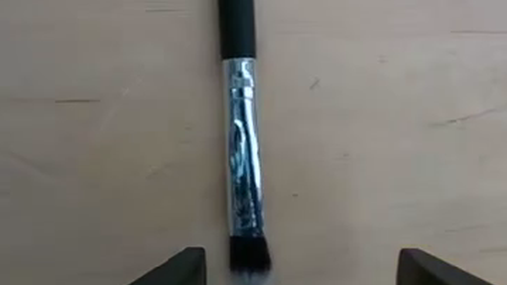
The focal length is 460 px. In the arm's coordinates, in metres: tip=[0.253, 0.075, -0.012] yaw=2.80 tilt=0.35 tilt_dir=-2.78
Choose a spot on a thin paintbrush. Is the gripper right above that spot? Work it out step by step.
Thin paintbrush: at (250, 257)
Where the gripper would land: (296, 259)
Offset right in the picture ≈ -0.013 m
Offset up in the picture ≈ 0.003 m
Picture right, in the arm's axes = (cos(yaw), sin(yaw)) = (cos(2.80), sin(2.80)) = (-0.942, 0.335)
Picture up, in the arm's axes = (-sin(yaw), cos(yaw)) = (-0.335, -0.942)
Move = offset right × picture right + offset up × picture up = -0.013 × (-0.942, 0.335) + 0.003 × (-0.335, -0.942) = (0.011, -0.007) m
New position = tip + move = (0.253, 0.075) + (0.011, -0.007) = (0.264, 0.068) m
Distance to move = √(0.011² + (-0.007)²) = 0.013 m
Lined up (within 0.02 m)? 0.013 < 0.02, so yes
